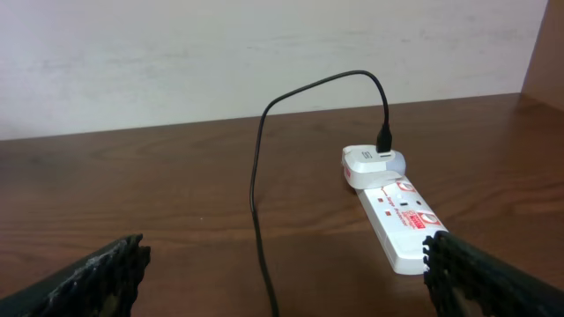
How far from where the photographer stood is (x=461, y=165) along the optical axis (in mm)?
398

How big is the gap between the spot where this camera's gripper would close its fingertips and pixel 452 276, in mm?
51

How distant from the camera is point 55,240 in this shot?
353mm

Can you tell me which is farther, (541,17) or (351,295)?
(541,17)

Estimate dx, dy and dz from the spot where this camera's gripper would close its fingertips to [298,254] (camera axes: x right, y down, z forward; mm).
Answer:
(20, 66, 203)

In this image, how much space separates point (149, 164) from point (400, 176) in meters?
0.400

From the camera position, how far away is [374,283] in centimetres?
25.9

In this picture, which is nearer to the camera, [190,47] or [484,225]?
[484,225]

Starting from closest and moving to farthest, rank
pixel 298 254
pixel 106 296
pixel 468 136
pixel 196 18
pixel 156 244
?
pixel 106 296 → pixel 298 254 → pixel 156 244 → pixel 468 136 → pixel 196 18

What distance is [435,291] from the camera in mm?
86

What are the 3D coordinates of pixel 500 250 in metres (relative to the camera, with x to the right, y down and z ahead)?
(0.215, 0.091, 0.275)

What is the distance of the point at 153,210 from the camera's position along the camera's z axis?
38.5 cm

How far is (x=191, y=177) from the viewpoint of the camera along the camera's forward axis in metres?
0.443

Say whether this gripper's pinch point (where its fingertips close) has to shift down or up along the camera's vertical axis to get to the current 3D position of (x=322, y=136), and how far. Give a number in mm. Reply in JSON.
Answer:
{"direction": "up", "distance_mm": 72}

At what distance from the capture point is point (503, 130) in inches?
18.19

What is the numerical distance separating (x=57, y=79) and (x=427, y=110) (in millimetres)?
728

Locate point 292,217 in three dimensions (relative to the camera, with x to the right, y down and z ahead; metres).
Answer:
(0.015, 0.073, 0.344)

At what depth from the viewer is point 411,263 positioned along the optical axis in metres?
0.258

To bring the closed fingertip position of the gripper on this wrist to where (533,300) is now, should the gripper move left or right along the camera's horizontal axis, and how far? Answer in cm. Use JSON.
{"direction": "right", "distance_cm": 4.9}

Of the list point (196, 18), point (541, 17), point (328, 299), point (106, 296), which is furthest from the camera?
point (541, 17)

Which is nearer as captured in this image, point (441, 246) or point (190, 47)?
point (441, 246)

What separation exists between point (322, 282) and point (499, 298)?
222 millimetres

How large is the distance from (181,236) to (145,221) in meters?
0.063

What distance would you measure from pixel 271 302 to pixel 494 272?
22.4cm

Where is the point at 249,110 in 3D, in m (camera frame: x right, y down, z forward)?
(-0.063, -0.100, 0.616)

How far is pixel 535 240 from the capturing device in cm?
28.0

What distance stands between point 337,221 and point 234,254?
0.400 ft
